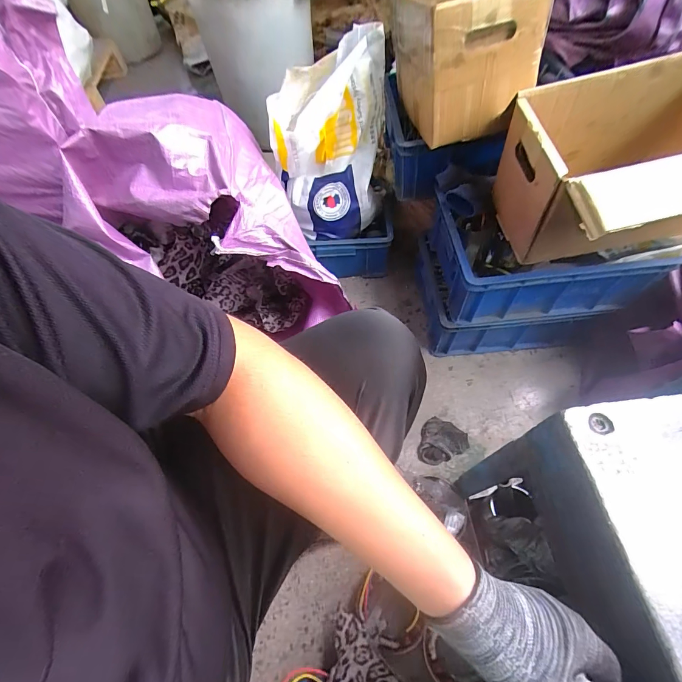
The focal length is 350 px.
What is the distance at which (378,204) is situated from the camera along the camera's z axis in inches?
39.01

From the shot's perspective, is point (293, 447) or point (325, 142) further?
point (325, 142)

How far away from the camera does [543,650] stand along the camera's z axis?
239 millimetres

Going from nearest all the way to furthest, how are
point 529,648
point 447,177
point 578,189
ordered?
point 529,648 < point 578,189 < point 447,177

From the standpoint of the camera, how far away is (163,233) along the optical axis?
27.50 inches

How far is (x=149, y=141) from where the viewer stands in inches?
19.99

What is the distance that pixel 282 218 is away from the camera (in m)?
0.676

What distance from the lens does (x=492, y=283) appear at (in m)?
0.634

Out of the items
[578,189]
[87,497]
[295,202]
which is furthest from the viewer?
[295,202]

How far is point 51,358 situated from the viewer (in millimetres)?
181

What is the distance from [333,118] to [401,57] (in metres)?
0.185

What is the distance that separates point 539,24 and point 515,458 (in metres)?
0.661

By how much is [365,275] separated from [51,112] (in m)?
0.895

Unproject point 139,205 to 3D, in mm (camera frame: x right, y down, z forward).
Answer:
(-314, -211, 547)

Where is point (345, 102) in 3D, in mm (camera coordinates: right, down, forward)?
(9, -480, 705)

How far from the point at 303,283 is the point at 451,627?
0.633 meters

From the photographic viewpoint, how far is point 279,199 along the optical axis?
26.25 inches

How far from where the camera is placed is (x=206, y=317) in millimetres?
262

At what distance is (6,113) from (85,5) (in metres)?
1.173

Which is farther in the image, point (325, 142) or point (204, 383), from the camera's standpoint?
point (325, 142)

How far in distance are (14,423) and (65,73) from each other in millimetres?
1087

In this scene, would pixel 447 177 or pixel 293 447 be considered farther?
pixel 447 177

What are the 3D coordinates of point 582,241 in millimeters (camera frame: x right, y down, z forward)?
(408, -168, 593)
